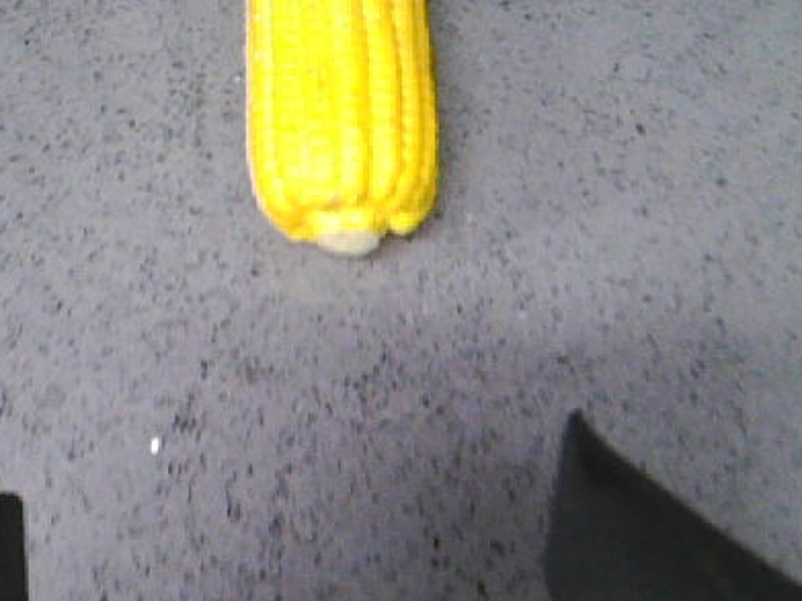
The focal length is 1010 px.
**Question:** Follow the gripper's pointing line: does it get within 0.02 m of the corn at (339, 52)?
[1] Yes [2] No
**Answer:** 2

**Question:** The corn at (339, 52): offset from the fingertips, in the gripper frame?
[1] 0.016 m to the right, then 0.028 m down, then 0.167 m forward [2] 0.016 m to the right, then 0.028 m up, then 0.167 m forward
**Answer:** 2

